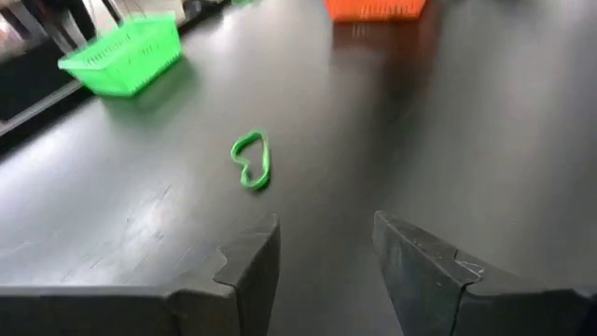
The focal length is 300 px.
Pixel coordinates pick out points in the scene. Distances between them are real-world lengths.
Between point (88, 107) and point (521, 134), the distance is 54 cm.
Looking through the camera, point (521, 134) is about 23 cm away.
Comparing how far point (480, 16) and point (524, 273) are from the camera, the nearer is point (524, 273).
